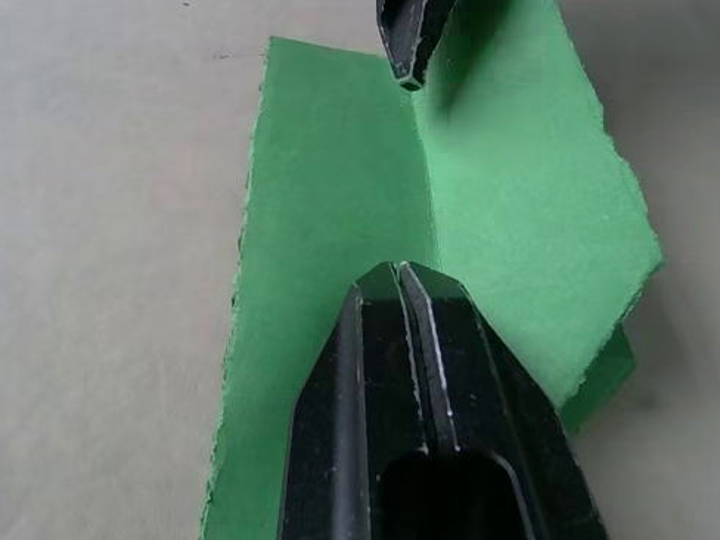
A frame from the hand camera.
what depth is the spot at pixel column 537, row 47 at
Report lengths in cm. 10.5
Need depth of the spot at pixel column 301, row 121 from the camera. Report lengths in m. 0.125
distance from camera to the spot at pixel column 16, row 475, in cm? 8.4
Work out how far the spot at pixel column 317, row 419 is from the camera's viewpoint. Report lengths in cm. 6.7
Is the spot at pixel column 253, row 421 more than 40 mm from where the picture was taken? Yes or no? Yes
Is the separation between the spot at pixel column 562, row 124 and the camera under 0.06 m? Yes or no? No
